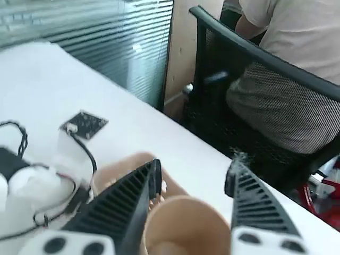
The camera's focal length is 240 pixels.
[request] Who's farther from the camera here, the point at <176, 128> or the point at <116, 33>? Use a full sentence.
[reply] Measured from the camera, the farther of the point at <176, 128> and the point at <116, 33> is the point at <116, 33>.
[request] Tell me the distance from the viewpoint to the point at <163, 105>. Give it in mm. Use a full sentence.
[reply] From the lens, the point at <163, 105> is about 1404 mm away.
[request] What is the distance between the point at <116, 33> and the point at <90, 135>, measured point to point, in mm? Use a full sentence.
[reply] The point at <116, 33> and the point at <90, 135> are 636 mm apart.
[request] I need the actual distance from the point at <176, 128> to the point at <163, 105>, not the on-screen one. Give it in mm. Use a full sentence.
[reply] A string stretched from the point at <176, 128> to the point at <163, 105> would measure 889 mm.
